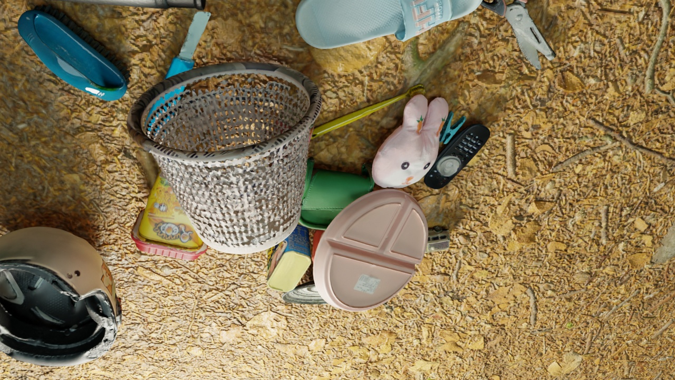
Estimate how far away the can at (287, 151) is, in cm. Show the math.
Edge pixels: (289, 109), (278, 194)
True size across the line of sight ≈ 13.1 cm
Size in pixels = √((289 − 278)² + (194 − 109)²) = 86 px
Focal length ≈ 480 px
Distance = focal length × true size / size in pixels = 480 × 13.1 / 86 = 73.1 cm
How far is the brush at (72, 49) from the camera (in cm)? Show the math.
Edge pixels: (20, 16), (121, 97)
True size across the line of sight ≈ 16.5 cm
Size in pixels = √((121 − 20)² + (97 − 16)²) = 129 px
Distance = focal length × true size / size in pixels = 480 × 16.5 / 129 = 61.4 cm
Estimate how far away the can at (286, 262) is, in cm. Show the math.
Edge pixels: (297, 225), (289, 291)
True size across the line of sight ≈ 11.7 cm
Size in pixels = √((297 − 289)² + (291 − 225)²) = 66 px
Distance = focal length × true size / size in pixels = 480 × 11.7 / 66 = 85.1 cm
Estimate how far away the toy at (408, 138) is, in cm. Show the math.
Edge pixels: (441, 97), (384, 188)
True size across the line of sight ≈ 16.6 cm
Size in pixels = √((441 − 384)² + (188 − 97)²) = 107 px
Distance = focal length × true size / size in pixels = 480 × 16.6 / 107 = 74.5 cm
